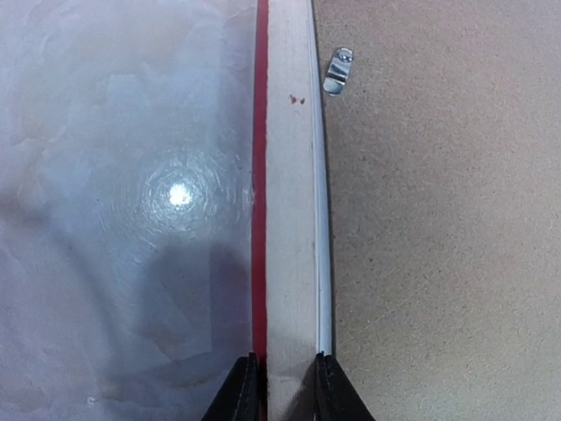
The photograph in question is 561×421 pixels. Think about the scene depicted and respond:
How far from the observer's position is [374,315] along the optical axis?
0.111 meters

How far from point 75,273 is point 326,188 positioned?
0.304 feet

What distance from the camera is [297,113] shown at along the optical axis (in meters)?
0.095

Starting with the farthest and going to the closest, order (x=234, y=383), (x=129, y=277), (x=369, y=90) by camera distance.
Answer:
(x=369, y=90)
(x=129, y=277)
(x=234, y=383)

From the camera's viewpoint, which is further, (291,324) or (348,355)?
(348,355)

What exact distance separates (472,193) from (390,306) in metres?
0.066

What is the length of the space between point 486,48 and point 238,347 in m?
0.210

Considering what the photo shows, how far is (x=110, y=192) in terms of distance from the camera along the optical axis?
9.6 cm

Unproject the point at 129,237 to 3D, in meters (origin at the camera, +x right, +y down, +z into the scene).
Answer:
(-0.050, 0.009, 0.096)

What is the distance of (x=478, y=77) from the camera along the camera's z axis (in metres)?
0.140

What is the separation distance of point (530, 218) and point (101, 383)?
218 millimetres

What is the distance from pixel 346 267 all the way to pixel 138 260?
72 mm

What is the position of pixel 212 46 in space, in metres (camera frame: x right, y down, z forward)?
(-0.027, -0.065, 0.112)

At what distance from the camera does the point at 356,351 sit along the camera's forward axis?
0.108m

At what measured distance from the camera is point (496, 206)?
5.17 inches

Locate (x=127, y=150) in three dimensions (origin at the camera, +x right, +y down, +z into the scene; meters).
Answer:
(-0.053, -0.021, 0.099)

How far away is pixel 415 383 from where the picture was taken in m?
0.112

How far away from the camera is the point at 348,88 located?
12.1 cm

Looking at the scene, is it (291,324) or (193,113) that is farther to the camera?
(193,113)

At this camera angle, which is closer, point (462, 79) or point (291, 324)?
point (291, 324)

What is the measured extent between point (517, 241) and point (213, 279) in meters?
0.152

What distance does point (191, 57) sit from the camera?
0.360ft

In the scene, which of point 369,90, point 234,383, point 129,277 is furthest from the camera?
point 369,90
